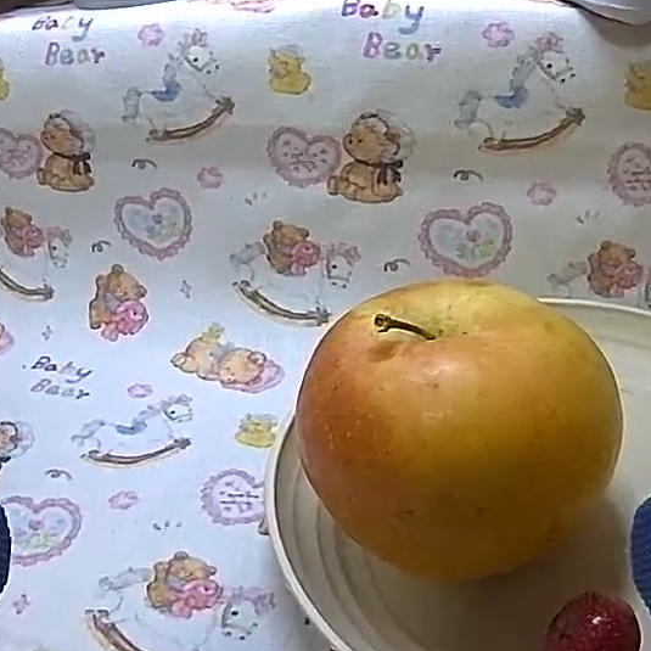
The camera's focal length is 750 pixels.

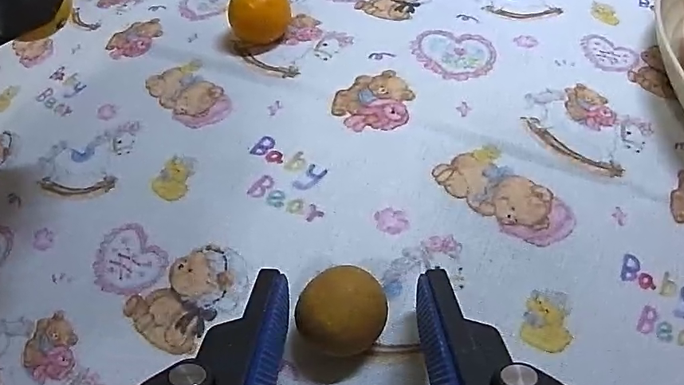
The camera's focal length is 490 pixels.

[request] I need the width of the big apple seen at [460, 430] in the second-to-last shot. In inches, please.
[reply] The physical width of the big apple seen at [460, 430] in the second-to-last shot comes out to 3.2 in.
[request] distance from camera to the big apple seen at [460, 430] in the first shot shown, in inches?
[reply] The photo places the big apple seen at [460, 430] in the first shot shown at a depth of 6.5 in.
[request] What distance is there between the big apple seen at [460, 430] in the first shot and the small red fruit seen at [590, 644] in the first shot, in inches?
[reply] The straight-line distance between the big apple seen at [460, 430] in the first shot and the small red fruit seen at [590, 644] in the first shot is 2.5 in.
